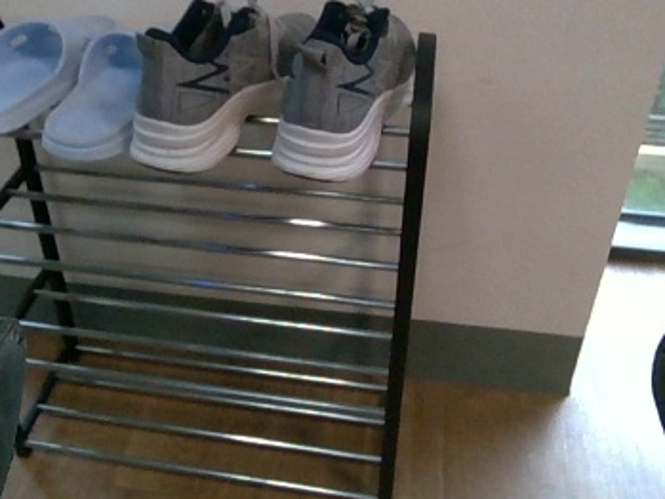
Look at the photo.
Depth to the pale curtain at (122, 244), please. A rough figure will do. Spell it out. Pale curtain not visible
What's the distance to the spot at pixel (584, 258) from the camera position? A rough figure will do. Spell it out. Ninety-three centimetres
Please tell me the depth of the spot at pixel (92, 372) as seen from the camera. A rough figure will do. Spell it out. One hundred eight centimetres
